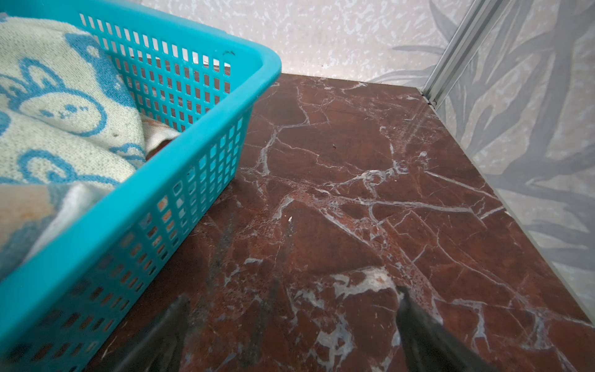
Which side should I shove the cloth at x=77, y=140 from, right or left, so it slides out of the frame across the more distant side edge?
left
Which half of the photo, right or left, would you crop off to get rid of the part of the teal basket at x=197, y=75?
left
